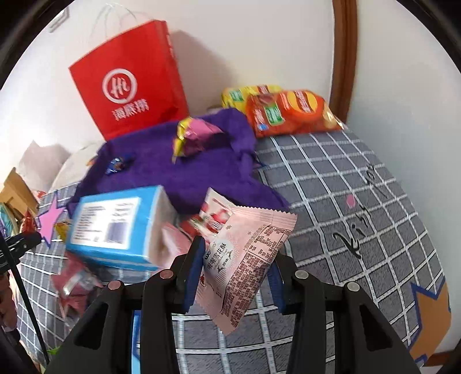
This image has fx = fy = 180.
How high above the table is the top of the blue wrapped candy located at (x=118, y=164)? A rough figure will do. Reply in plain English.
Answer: Measured up from the table, the highest point of the blue wrapped candy located at (x=118, y=164) is at 2 cm.
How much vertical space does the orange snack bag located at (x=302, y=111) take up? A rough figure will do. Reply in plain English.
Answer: As it sits, the orange snack bag located at (x=302, y=111) is 7 cm tall.
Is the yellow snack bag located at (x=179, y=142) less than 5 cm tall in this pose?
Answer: no
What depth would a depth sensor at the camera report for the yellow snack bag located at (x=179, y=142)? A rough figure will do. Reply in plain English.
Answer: Looking through the camera, the yellow snack bag located at (x=179, y=142) is about 27 cm away.
